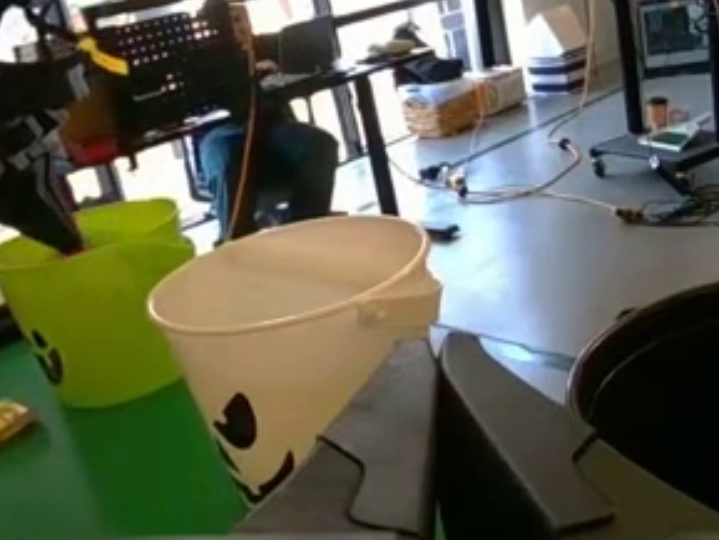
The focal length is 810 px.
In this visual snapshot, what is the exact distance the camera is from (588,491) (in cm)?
6.5

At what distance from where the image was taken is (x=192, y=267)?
17.71 inches

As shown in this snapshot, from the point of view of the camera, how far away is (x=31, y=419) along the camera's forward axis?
576 millimetres

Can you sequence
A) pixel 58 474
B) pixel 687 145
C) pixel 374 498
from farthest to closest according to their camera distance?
pixel 687 145 > pixel 58 474 > pixel 374 498

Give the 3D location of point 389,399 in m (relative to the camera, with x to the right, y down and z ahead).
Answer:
(0.003, 0.013, 0.082)

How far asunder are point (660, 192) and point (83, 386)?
320.6cm

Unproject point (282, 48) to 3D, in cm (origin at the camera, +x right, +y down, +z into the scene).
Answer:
(-30.9, -89.3, 321.6)

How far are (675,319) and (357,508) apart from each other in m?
0.25

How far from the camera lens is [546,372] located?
2.24m

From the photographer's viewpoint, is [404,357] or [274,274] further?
[274,274]

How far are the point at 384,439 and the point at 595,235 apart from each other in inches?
124.90

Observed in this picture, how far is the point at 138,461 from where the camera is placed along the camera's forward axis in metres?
0.49

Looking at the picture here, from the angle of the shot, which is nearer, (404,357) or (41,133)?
(404,357)

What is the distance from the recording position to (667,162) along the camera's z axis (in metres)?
3.35

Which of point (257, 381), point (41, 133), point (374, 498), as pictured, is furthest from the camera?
point (41, 133)

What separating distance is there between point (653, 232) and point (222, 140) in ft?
5.55

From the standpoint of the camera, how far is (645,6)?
4.03 m

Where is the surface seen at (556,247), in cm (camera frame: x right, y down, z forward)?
(75.3, -8.8, 308.9)

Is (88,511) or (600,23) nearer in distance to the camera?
(88,511)

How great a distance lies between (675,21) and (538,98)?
4.826ft

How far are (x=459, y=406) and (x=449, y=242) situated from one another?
3372mm

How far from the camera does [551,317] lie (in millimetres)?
2545

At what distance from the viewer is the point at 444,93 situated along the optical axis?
5191mm
